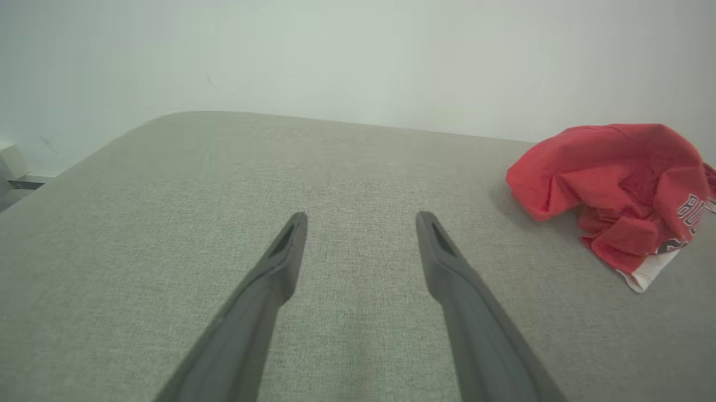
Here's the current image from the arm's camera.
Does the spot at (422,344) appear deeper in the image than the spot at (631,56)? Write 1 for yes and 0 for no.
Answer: 0
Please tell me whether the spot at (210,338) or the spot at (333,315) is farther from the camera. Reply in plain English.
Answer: Between the spot at (210,338) and the spot at (333,315), the greater distance from the camera belongs to the spot at (333,315).
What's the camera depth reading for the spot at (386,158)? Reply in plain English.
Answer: Measured from the camera, the spot at (386,158) is 351mm away.
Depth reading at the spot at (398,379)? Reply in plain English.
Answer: The estimated depth of the spot at (398,379) from the camera is 167mm.
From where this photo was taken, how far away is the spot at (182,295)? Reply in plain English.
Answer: The depth of the spot at (182,295) is 188mm.
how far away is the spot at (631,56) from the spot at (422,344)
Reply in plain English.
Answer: A string stretched from the spot at (422,344) to the spot at (631,56) would measure 821mm.
